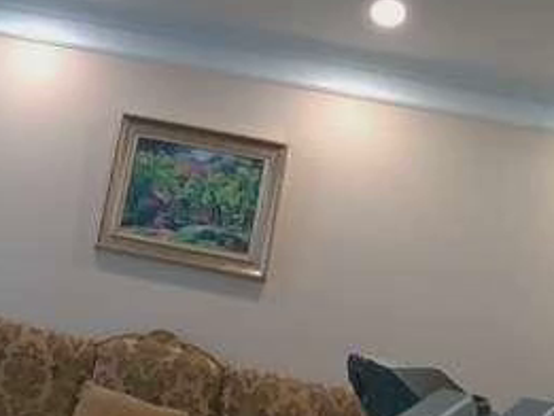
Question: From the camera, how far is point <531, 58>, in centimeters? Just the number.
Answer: 400.2

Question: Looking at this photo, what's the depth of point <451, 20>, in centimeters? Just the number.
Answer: 373.7

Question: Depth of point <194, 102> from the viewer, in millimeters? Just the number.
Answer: 3974

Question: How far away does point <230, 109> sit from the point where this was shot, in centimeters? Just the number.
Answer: 399.5

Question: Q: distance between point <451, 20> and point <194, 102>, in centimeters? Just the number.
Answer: 119.1

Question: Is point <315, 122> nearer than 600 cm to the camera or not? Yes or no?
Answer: Yes

